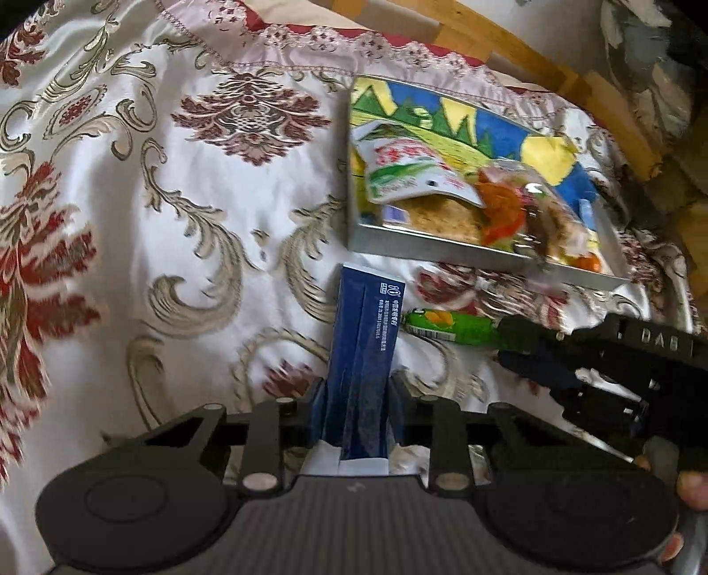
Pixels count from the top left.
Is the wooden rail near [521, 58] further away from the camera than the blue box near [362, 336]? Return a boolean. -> true
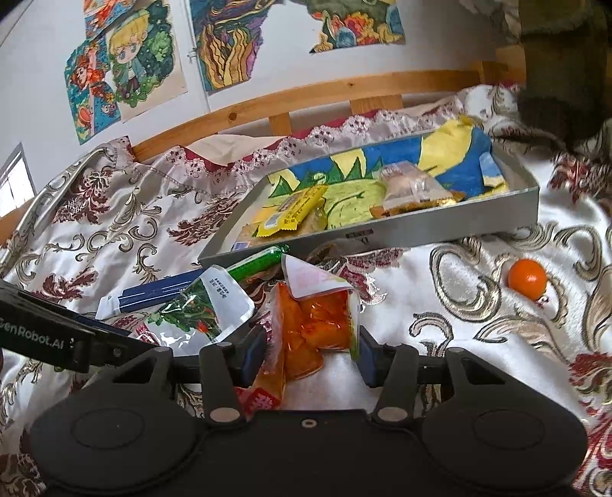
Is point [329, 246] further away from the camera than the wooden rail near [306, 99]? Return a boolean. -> false
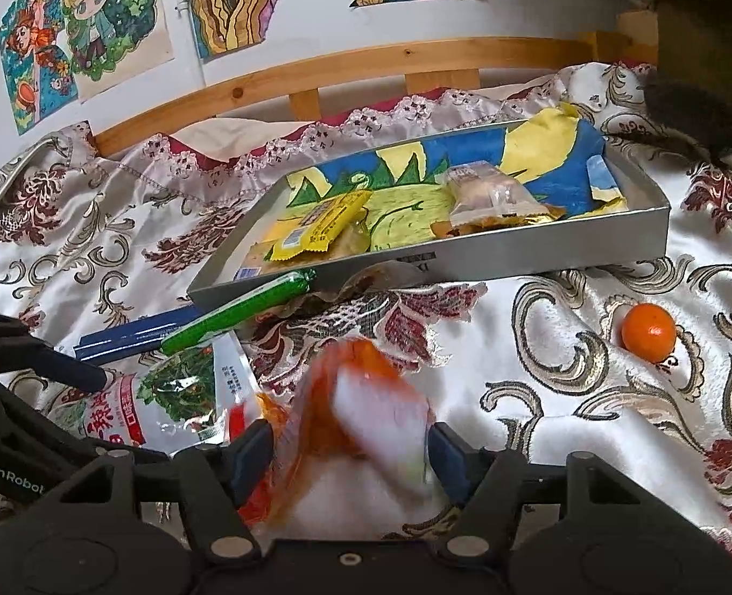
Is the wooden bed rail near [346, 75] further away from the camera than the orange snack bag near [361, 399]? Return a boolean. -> true
